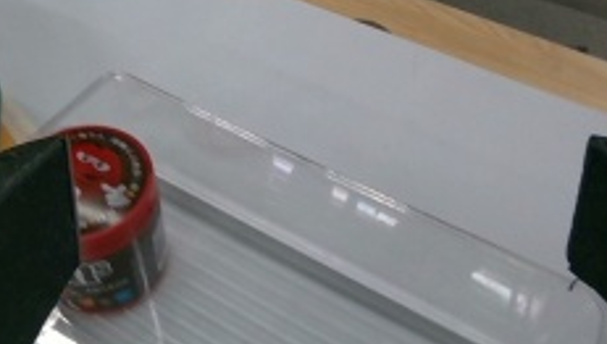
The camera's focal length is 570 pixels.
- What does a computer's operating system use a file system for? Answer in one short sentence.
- It uses a file system to organize, store and find files on a storage device.
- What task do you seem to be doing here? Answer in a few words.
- Picking or placing a red-lidded container
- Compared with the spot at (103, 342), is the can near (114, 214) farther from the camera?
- no
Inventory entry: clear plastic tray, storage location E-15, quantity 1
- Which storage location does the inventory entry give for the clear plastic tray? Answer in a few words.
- Location E-15
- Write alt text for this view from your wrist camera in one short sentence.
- A round container with a red lid sits at the left in a clear plastic tray, with dark gripper jaws at the edges.
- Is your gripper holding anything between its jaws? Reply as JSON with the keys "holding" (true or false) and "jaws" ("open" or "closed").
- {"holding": false, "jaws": "open"}
